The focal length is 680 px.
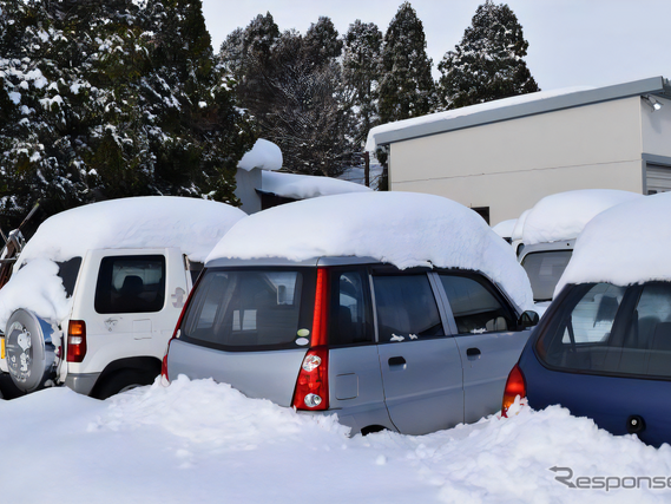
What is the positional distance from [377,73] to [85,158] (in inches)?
1510

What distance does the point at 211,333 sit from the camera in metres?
4.91

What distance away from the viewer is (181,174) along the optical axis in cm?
1707

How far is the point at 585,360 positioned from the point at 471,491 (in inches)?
34.7

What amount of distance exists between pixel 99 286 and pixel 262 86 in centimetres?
4480

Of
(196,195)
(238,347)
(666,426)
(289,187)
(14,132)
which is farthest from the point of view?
(289,187)

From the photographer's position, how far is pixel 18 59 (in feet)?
45.8

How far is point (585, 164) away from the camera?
18.4 metres

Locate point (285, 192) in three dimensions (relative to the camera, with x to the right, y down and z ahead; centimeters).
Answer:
(-216, -257, 2974)

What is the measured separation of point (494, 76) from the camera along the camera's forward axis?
45.1 metres

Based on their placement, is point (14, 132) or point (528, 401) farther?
point (14, 132)

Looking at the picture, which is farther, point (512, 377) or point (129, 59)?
point (129, 59)

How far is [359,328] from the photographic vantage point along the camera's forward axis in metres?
4.59

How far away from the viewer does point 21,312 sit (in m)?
6.19

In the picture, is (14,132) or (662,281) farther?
(14,132)

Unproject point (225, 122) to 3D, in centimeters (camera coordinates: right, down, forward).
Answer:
(-321, -380, 1992)

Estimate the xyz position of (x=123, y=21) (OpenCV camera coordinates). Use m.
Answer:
(-5.04, -5.45, 16.09)

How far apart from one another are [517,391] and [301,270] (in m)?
1.60

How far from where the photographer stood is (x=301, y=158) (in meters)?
45.8

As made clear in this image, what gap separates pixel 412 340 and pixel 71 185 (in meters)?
11.3

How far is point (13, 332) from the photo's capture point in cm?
634

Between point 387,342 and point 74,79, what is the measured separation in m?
12.0

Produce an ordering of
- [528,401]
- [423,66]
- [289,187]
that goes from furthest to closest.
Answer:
[423,66] > [289,187] > [528,401]
